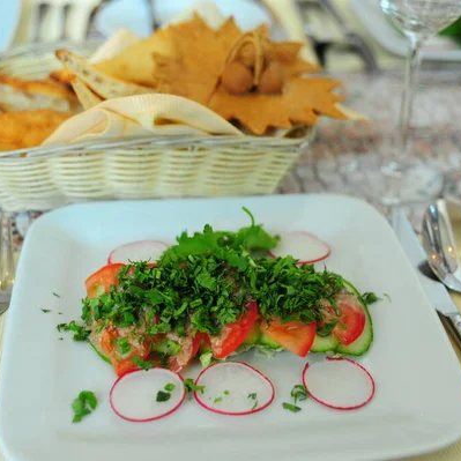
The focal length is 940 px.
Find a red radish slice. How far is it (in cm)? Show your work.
Location: (233, 389)
Edges: (195, 384), (275, 393)
Size in the image = √((275 − 195)² + (393 − 384)²) = 81 px
Physical size ≈ 4.0 cm
Distance from the camera = focal length × physical size / size in the image = 940 × 4.0 / 81 = 46.4 cm
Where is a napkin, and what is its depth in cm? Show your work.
Location: (140, 119)
Edges: (43, 142), (239, 131)
Size in the image = √((239 − 43)² + (142 − 131)²) = 196 px
Physical size ≈ 11.7 cm
Distance from the camera = focal length × physical size / size in the image = 940 × 11.7 / 196 = 56.1 cm
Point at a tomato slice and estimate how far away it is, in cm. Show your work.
Location: (233, 333)
Edges: (214, 356), (257, 307)
Size in the image = √((257 − 214)² + (356 − 307)²) = 65 px
Physical size ≈ 3.2 cm
Distance from the camera = focal length × physical size / size in the image = 940 × 3.2 / 65 = 46.3 cm
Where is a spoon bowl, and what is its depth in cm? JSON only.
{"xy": [456, 247], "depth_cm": 55.4}
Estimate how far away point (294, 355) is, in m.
0.484
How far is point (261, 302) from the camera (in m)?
0.479
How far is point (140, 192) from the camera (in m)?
0.595
